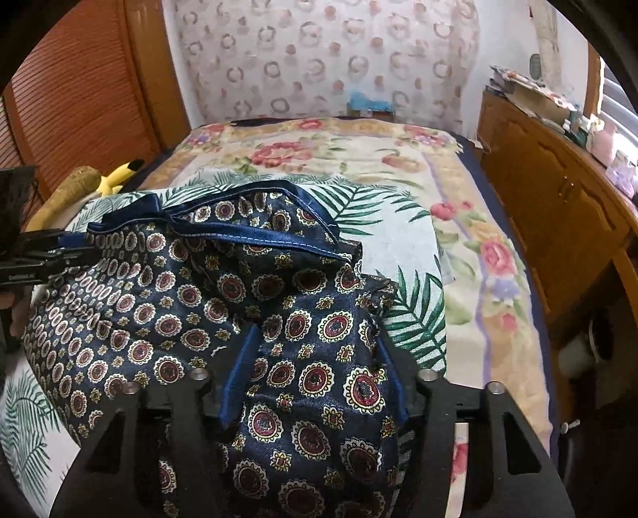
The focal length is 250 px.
closest to cam between the spot at column 323, row 126 and the spot at column 484, row 242? Format: JSON
Answer:
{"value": "spot at column 484, row 242"}
closest to cam between the spot at column 122, row 174 and the spot at column 331, row 65? Format: JSON
Answer:
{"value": "spot at column 122, row 174"}
closest to cam between the spot at column 495, row 148 and the spot at column 109, row 177? Format: JSON
Answer:
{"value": "spot at column 109, row 177"}
the depth at the spot at column 391, row 185? Measure in metres. Format: JSON
Answer:
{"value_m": 0.686}
Any idea how far the spot at column 122, row 174 is from the spot at column 484, row 242? Measure in metres. Format: JSON
Answer:
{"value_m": 1.151}
